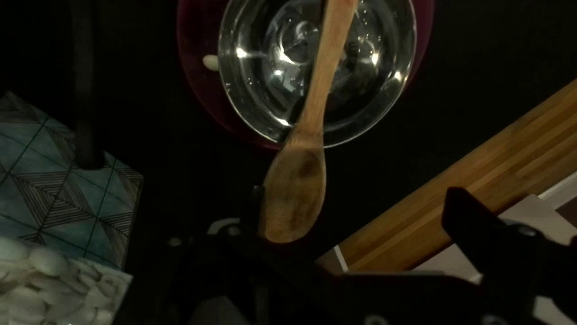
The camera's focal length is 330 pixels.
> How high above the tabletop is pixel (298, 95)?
5 cm
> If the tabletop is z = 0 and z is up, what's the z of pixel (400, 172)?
0 cm
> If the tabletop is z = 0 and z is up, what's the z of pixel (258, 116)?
6 cm
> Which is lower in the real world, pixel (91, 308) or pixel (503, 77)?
pixel (503, 77)
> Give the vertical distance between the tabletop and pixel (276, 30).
5 cm
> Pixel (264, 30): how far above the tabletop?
5 cm
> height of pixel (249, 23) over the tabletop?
5 cm
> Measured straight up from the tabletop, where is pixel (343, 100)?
6 cm
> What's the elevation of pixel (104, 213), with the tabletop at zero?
6 cm
